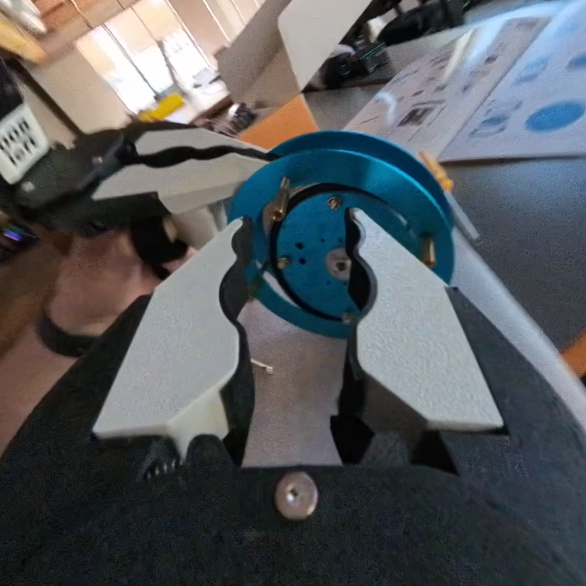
From the camera's viewpoint, is the spot at pixel (x=560, y=34) closer in than the spot at pixel (x=471, y=41)?
Answer:
yes
Looking at this photo, what's the depth of the spot at pixel (x=487, y=13), in cm? A rough figure will do.
Answer:
Maybe 272 cm.
In terms of depth, which comes first from the camera: the spot at pixel (x=342, y=269) or the spot at pixel (x=406, y=280)?
Answer:
Going with the spot at pixel (x=406, y=280).
